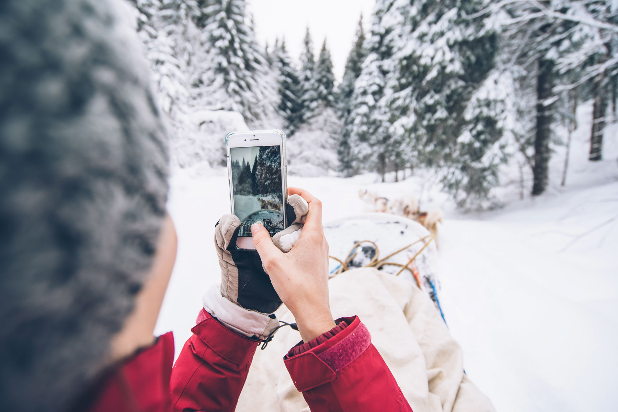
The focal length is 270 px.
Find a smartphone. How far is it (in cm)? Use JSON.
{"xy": [258, 181], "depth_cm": 37.0}
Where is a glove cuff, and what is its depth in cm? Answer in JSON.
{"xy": [238, 316], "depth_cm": 33.3}
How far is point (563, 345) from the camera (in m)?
0.514
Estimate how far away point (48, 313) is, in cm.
12.1
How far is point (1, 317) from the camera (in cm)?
11.2
